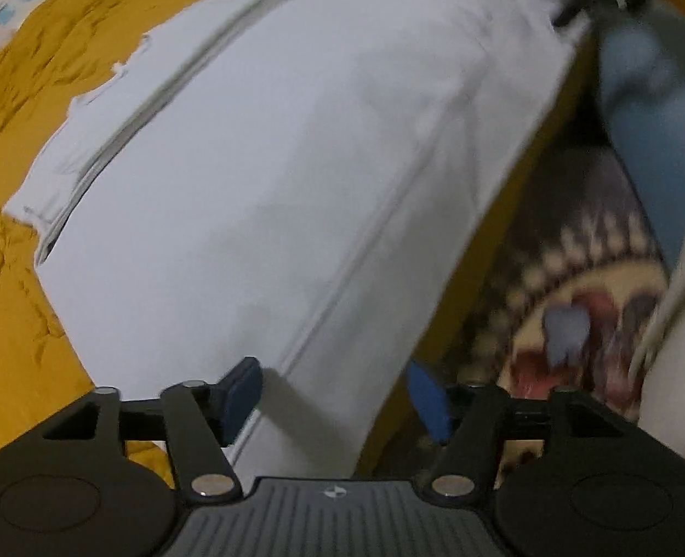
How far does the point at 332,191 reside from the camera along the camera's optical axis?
0.624 feet

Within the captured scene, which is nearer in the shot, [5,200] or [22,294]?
[22,294]

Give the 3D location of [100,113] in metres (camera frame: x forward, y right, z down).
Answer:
(0.398, -0.292, -0.198)

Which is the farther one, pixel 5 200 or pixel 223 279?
pixel 5 200

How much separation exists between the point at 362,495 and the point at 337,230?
0.14 meters

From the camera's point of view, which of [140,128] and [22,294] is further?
[140,128]

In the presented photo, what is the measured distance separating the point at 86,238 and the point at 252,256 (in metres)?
0.14

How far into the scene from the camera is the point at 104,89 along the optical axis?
452 mm

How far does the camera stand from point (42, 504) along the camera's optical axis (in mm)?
45

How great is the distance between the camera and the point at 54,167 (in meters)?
0.37

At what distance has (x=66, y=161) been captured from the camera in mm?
356

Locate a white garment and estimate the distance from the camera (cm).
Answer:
(278, 166), 20.4 cm

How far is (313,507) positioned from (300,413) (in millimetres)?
100

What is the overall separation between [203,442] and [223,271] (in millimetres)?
119

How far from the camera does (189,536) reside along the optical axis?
0.159ft

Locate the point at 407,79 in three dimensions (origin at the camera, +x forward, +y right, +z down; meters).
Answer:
(0.217, 0.038, -0.117)

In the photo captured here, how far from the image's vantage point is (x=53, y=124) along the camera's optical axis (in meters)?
0.48

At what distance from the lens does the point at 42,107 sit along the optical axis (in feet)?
1.92
